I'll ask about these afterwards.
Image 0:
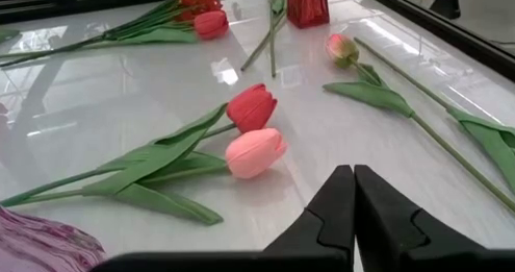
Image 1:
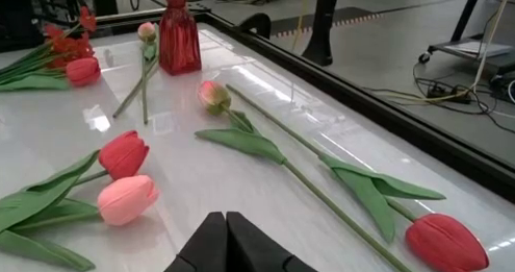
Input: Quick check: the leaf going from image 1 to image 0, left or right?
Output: Right.
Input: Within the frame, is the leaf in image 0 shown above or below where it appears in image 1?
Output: Above.
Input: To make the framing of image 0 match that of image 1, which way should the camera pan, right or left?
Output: Right.
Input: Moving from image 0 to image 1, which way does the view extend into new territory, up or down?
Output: Up.
